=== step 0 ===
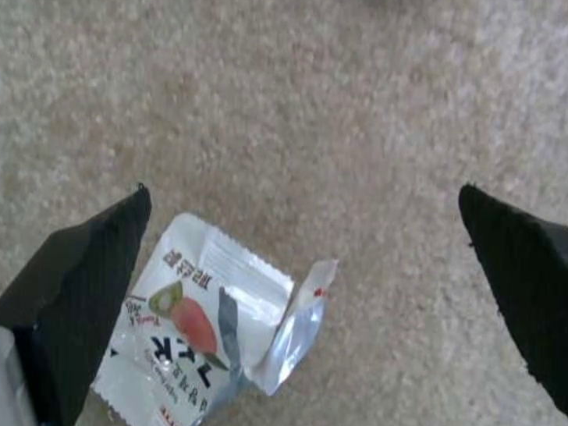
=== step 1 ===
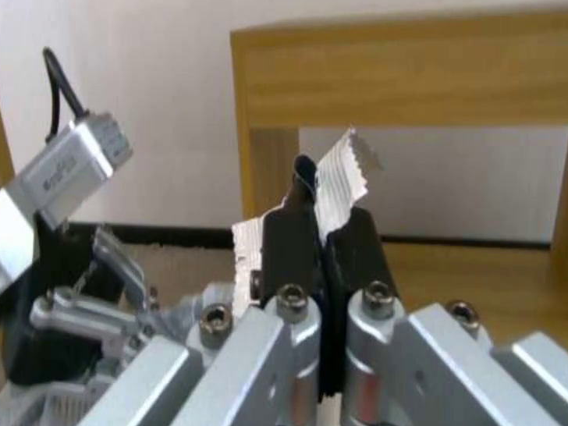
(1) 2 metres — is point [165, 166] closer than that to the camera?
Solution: Yes
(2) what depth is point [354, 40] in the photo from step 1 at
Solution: 0.401 metres
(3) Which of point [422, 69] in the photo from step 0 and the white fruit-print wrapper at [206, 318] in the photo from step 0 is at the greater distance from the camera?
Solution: Point [422, 69] in the photo from step 0
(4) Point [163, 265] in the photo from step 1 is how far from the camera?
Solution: 1.008 metres
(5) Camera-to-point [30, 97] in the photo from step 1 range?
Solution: 1.034 metres
